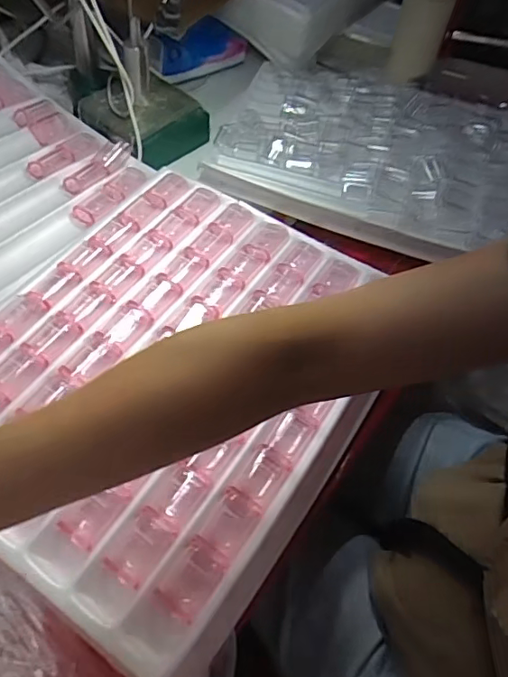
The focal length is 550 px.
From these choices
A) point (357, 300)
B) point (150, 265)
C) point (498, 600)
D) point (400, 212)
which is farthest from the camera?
point (400, 212)

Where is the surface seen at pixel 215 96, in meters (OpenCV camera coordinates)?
(-0.060, -0.373, 0.820)

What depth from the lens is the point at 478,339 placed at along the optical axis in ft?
0.97

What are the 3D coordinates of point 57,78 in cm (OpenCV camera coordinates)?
(-27.9, -36.9, 74.2)

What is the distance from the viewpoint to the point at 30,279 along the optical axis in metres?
0.52

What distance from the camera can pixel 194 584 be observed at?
0.38m

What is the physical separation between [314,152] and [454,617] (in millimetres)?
492

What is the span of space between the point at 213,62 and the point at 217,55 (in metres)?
0.01

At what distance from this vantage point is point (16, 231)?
554 mm

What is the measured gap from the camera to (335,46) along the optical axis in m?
0.79

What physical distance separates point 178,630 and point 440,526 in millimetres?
214

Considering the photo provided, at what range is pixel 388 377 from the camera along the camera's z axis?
313 mm

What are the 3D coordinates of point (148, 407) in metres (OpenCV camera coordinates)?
(-0.054, 0.035, 0.275)

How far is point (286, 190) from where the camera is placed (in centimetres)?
60.6

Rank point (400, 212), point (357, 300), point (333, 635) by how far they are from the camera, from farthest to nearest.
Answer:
1. point (400, 212)
2. point (333, 635)
3. point (357, 300)

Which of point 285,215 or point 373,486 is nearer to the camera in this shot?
point 373,486

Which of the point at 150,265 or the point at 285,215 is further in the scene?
the point at 285,215

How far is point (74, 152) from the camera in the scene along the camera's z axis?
62.3 centimetres

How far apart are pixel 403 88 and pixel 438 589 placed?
625 mm

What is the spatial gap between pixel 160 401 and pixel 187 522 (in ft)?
0.52

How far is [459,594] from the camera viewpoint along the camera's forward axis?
15.49 inches

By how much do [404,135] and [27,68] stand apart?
51.6 cm
